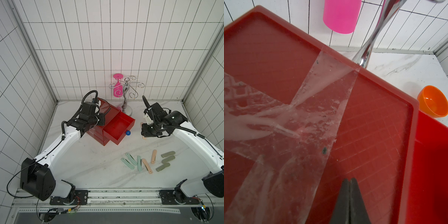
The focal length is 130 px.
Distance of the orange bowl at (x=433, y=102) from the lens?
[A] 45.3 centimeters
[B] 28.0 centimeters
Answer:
A
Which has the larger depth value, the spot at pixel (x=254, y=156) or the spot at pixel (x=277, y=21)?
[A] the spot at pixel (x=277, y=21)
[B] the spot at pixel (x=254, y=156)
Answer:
A
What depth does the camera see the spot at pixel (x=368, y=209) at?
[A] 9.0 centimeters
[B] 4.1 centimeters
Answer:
A
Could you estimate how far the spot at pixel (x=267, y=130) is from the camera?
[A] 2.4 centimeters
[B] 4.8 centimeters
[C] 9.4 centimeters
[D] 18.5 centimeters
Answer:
C
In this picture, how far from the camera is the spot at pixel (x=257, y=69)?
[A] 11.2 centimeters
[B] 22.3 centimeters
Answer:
A
